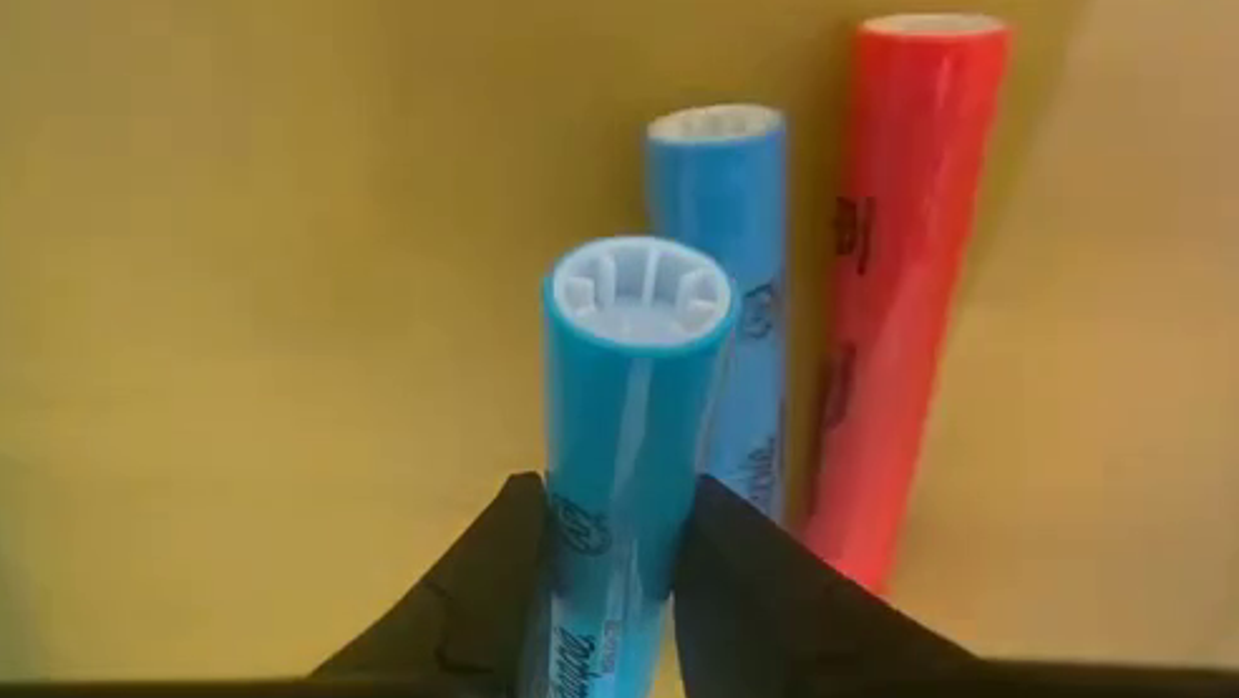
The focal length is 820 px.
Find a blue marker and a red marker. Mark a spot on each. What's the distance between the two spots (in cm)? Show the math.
Blue marker: pixel (643, 303), depth ≈ 8.2 cm
Red marker: pixel (927, 56), depth ≈ 9.7 cm
Difference across the image ≈ 4.8 cm
Depth difference = 9.7 - 8.2 = 1.5 cm
Total distance = √(difference across the image² + depth difference²) = √(4.8² + 1.5²) = 5.0 cm
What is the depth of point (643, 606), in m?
0.100
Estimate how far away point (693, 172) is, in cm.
10.3
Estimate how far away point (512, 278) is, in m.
0.129
